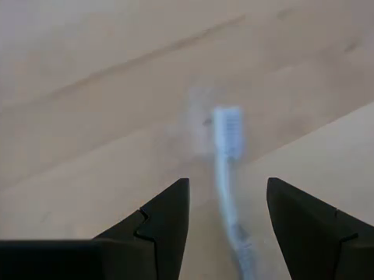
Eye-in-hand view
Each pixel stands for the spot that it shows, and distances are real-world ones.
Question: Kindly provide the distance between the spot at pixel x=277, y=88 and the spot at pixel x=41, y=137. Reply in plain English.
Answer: They're about 5.9 in apart.

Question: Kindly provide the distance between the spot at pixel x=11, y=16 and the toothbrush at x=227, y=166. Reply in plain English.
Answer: They're about 7.2 in apart.

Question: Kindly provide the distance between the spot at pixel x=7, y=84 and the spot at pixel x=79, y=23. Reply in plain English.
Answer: They're about 2.5 in apart.

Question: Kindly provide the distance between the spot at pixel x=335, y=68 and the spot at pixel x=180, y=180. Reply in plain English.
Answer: They're about 5.3 in apart.

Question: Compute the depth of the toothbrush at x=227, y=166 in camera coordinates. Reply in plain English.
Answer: Roughly 5.8 in.

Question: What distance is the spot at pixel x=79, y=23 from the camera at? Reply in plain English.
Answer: 7.1 in.

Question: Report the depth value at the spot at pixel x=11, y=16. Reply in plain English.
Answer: Close to 7.3 in.

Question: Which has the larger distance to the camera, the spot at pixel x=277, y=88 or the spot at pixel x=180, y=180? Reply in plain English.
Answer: The spot at pixel x=277, y=88 sits farther back.

